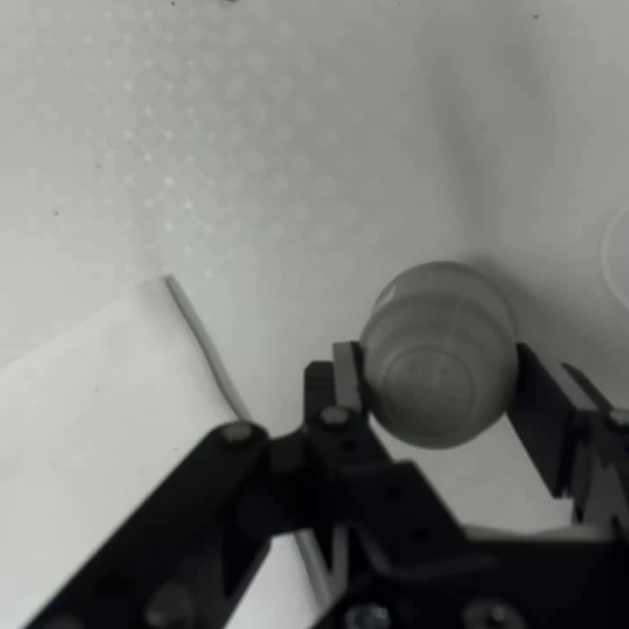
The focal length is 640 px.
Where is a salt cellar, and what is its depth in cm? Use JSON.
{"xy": [438, 367], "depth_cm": 15.2}
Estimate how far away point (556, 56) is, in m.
0.199
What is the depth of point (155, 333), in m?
0.246
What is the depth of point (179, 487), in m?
0.106
